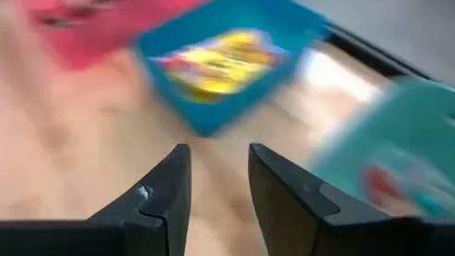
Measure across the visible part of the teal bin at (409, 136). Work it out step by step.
Real size ≈ 9.7 cm
Opposite edges: (402, 192), (421, 80)
Size in pixels = √((421 − 402)² + (192 − 80)²) = 114 px
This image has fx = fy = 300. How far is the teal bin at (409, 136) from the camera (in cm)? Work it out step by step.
Depth = focal length × real size / size in pixels = 300 × 9.7 / 114 = 25.5 cm
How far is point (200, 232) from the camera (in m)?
0.25
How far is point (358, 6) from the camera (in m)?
1.87
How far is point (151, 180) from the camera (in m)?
0.07
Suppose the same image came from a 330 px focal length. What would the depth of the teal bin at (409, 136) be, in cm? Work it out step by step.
Depth = focal length × real size / size in pixels = 330 × 9.7 / 114 = 28.1 cm
